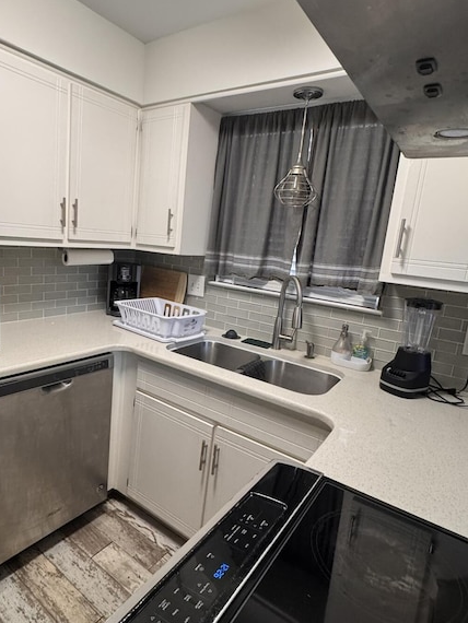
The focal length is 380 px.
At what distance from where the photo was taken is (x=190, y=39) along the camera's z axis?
191 centimetres

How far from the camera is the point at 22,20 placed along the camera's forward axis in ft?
4.95

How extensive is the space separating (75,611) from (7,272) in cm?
158

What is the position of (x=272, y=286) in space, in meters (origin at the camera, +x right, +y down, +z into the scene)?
(0.21, -0.15, 2.24)

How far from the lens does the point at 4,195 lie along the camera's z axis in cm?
157

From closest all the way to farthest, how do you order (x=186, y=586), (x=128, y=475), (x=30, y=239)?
(x=186, y=586)
(x=30, y=239)
(x=128, y=475)

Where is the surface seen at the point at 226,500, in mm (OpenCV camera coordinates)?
(-44, 839, 1728)

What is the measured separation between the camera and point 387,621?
2.17 ft

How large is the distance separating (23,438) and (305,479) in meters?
1.20

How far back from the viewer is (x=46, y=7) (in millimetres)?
1581

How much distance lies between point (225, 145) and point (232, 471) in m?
1.75

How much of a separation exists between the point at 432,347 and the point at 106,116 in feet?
6.44

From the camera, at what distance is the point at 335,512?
2.91ft

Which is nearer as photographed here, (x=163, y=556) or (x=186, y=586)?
(x=186, y=586)

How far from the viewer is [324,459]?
1076 mm

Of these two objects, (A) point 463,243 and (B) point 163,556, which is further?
(B) point 163,556

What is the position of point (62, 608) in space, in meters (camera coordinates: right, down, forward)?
(-0.70, 1.21, 1.52)

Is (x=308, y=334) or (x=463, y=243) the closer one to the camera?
(x=463, y=243)

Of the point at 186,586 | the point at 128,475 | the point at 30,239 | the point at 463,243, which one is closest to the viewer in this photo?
the point at 186,586

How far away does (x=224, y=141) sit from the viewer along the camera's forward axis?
2.22 meters

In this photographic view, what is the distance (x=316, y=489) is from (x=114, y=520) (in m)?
1.52

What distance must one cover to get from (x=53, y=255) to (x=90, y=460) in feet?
3.80

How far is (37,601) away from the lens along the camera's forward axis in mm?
1520
